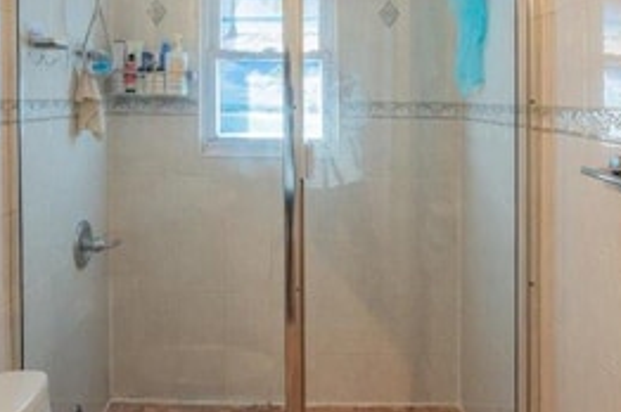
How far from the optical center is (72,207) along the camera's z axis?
2577 mm

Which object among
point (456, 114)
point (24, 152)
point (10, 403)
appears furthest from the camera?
point (456, 114)

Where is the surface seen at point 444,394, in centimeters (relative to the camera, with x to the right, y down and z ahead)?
(50, 71, 287)

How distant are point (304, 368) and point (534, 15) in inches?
49.2

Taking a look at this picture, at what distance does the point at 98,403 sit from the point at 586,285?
1838 mm

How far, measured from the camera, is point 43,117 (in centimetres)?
234

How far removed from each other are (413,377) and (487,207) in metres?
0.75

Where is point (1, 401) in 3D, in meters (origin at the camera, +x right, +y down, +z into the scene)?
(-0.65, 0.41, 1.56)

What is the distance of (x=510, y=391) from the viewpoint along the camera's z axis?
235 cm

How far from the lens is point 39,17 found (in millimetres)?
2298

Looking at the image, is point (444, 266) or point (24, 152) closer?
point (24, 152)

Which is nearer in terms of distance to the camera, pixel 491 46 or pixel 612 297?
pixel 612 297

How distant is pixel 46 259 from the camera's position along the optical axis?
2.34 metres

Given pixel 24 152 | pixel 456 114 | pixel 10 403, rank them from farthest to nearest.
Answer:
pixel 456 114 → pixel 24 152 → pixel 10 403

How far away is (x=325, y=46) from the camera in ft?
8.41

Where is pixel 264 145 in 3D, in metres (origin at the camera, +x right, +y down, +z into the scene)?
(-0.18, -0.23, 2.91)

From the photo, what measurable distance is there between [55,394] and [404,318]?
128cm

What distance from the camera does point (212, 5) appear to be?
290 cm

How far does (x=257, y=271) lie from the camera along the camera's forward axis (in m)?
2.89

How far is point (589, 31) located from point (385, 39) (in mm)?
996

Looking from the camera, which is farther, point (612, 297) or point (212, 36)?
point (212, 36)

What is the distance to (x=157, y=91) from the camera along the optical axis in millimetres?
2904

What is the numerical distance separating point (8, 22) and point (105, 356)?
1.35m
